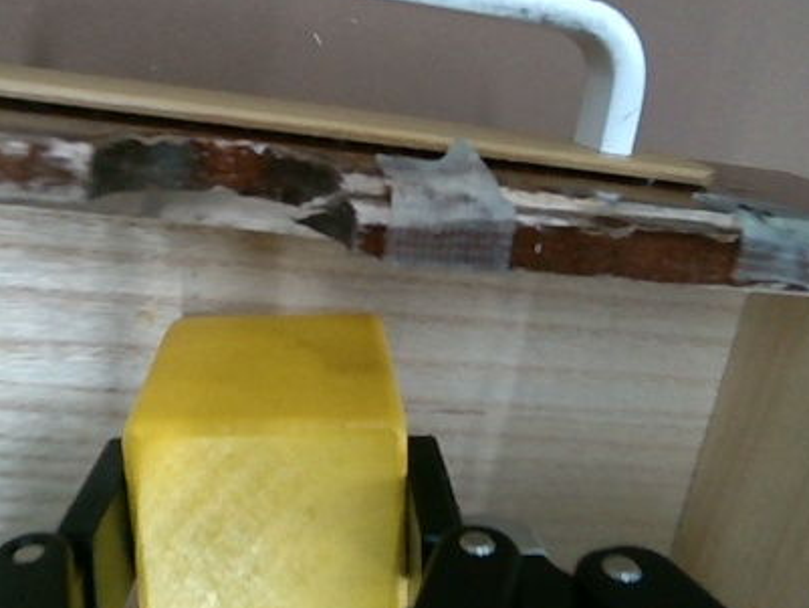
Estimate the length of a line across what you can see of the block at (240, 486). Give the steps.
True size ≈ 4.7 cm
Edge pixels: (128, 489), (407, 482)
Size in the image = √((407 - 128)² + (489 - 482)²) = 279 px
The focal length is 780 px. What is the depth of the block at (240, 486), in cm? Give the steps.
Distance = focal length · true size / size in the image = 780 · 4.7 / 279 = 13.1 cm
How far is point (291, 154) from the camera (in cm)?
12.5
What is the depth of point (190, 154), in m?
0.122
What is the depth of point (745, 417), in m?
0.207
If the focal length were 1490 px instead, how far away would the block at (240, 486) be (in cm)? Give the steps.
Distance = focal length · true size / size in the image = 1490 · 4.7 / 279 = 25.1 cm
